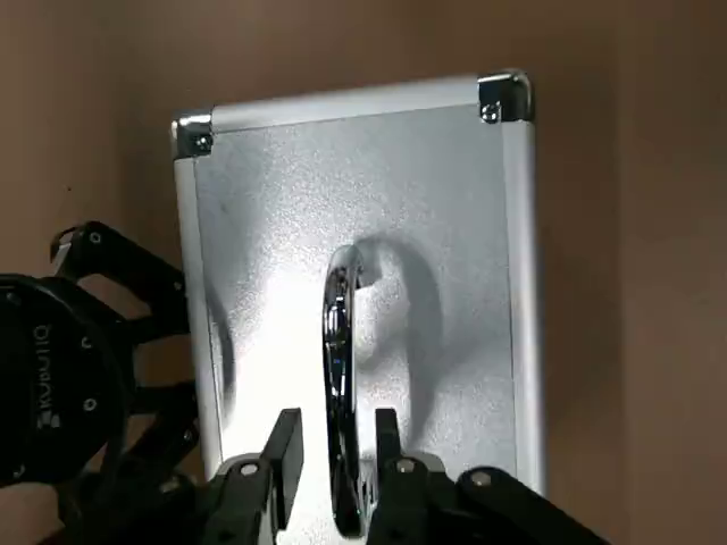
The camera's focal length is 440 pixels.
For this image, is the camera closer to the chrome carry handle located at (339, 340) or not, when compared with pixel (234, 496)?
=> No.
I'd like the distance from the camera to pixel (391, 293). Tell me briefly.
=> Estimated at 7.2 inches.
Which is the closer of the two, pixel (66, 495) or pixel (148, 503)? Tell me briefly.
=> Pixel (148, 503) is nearer the lens.
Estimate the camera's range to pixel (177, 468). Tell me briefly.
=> 11.5 inches or so.
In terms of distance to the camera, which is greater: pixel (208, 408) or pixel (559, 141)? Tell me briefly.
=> The farther one is pixel (559, 141).
